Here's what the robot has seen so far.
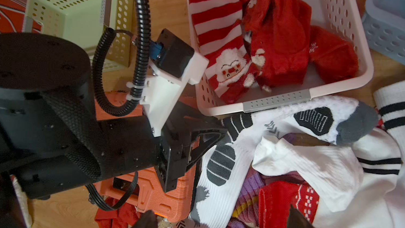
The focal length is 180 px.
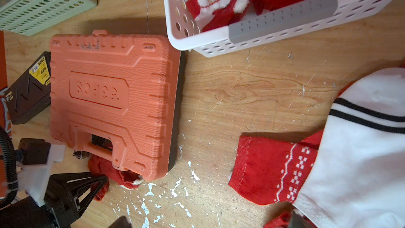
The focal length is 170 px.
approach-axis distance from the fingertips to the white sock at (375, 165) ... 6.4 cm
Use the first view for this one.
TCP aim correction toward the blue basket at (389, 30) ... 18.9 cm to the right, 7.7 cm up
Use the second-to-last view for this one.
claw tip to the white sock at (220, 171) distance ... 18.5 cm
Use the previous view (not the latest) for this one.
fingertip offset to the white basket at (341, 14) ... 14.9 cm to the right, 9.3 cm up, 19.8 cm forward
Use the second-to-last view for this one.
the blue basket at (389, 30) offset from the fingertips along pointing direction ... 16.3 cm
